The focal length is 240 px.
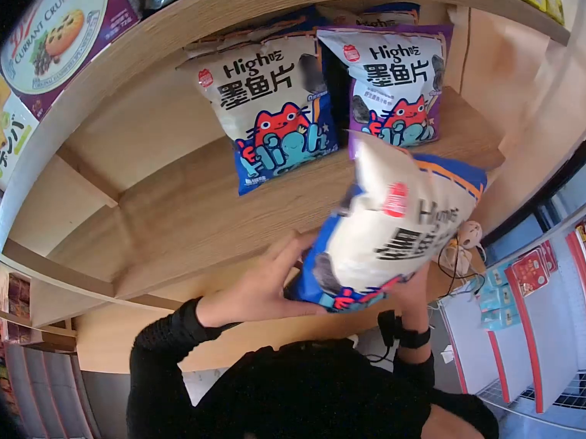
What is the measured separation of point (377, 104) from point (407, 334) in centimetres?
36.4

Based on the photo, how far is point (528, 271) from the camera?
0.451m

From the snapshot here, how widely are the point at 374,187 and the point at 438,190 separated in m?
0.073

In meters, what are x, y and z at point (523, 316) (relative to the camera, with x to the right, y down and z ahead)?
(0.776, 0.332, 0.455)

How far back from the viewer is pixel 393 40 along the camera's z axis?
0.232 meters

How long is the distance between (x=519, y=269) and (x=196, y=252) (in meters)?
0.908

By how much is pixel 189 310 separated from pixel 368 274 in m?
0.221

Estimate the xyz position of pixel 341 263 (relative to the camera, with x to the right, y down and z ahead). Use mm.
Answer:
(42, 39, 201)

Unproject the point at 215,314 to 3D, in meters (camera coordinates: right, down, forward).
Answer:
(-0.093, 0.110, 0.251)

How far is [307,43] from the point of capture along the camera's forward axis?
24.7 centimetres

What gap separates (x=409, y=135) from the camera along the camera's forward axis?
0.331 meters

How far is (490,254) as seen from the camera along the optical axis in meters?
1.139

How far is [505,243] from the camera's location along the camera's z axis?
98.5 centimetres

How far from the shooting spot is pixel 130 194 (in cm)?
49.8

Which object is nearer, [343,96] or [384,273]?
[384,273]

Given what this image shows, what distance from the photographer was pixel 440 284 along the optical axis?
88.3cm

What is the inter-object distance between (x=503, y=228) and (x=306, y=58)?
135.0 cm

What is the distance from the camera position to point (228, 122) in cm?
29.0

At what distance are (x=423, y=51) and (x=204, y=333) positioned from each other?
481 mm
